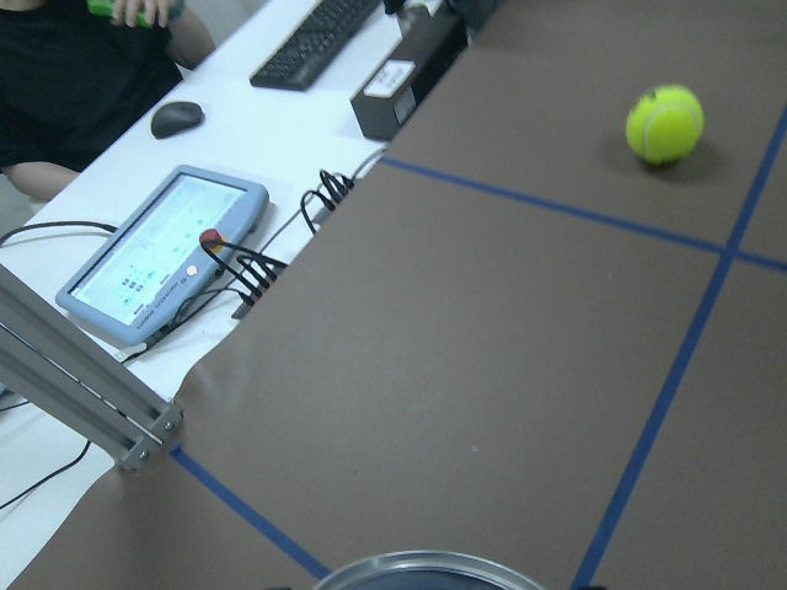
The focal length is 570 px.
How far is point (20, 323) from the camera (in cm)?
40.7
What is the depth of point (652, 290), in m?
0.501
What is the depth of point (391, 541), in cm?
43.2
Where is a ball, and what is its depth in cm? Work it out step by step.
Pixel: (665, 123)
Edge pixels: (665, 85), (665, 164)
Span in pixels = 164 - 85 = 79 px
True span ≈ 7.4 cm
Depth = focal length · true span / span in pixels = 570 · 7.4 / 79 = 53.4 cm
